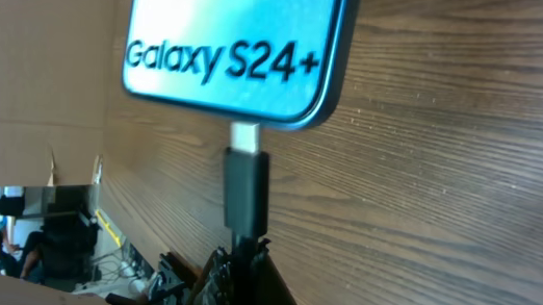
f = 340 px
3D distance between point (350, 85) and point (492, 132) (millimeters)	123
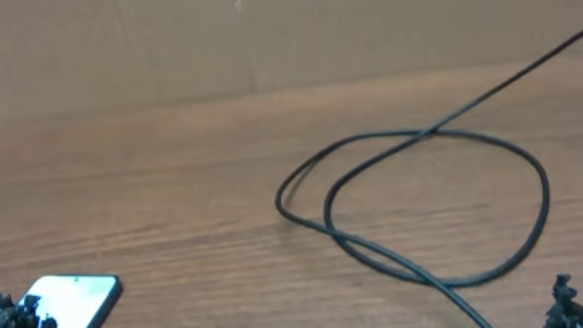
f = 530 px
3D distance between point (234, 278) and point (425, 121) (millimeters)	250
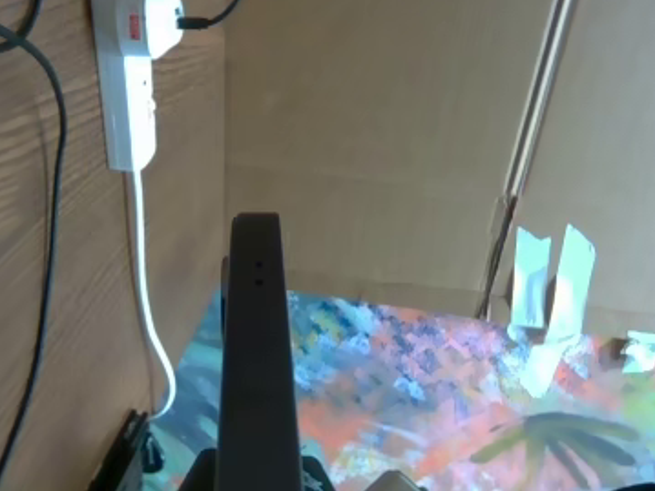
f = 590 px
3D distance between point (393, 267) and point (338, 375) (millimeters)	238
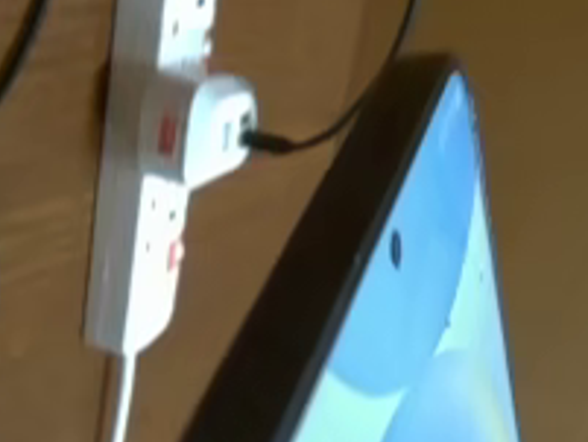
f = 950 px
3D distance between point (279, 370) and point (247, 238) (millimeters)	624
